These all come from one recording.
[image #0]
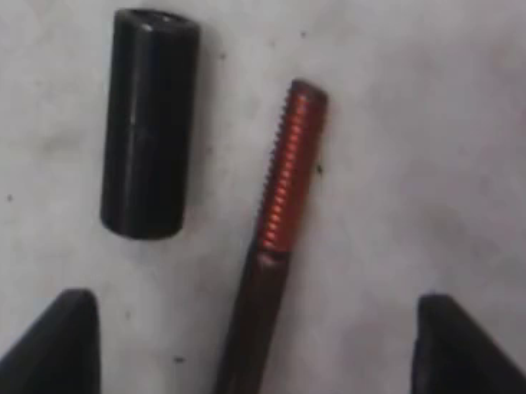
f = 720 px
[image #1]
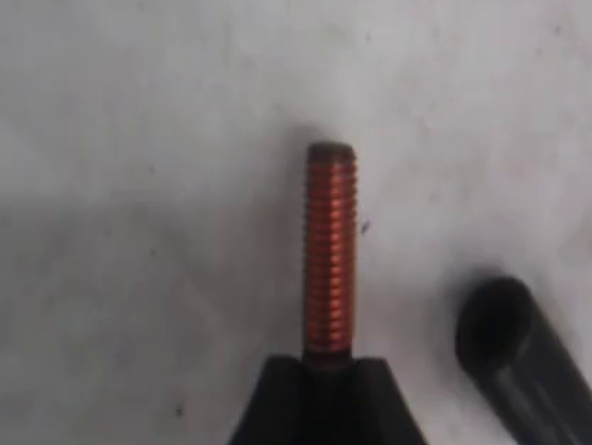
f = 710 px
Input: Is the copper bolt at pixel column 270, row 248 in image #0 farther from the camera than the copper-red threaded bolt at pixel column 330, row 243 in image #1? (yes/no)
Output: Yes
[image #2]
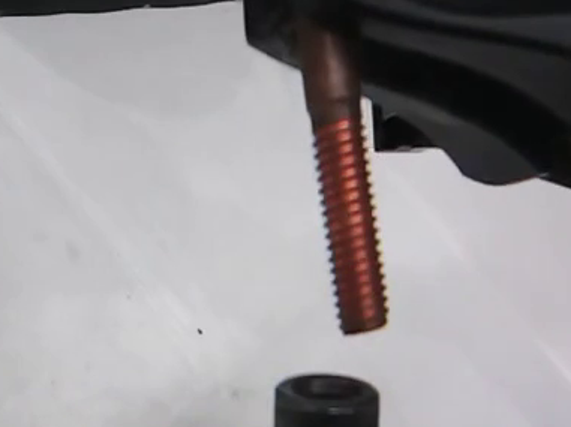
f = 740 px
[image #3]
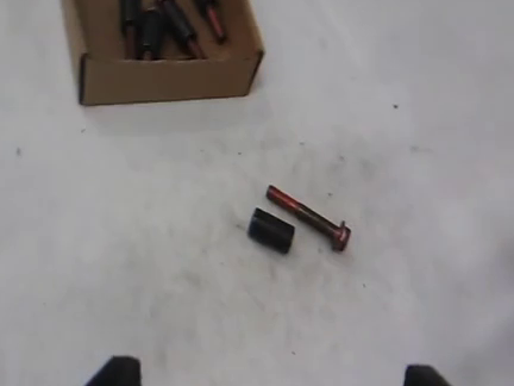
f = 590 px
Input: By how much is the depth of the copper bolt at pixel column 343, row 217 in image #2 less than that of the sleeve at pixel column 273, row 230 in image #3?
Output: 25.3 cm
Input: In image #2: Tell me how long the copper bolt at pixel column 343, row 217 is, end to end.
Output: Roughly 4.1 cm
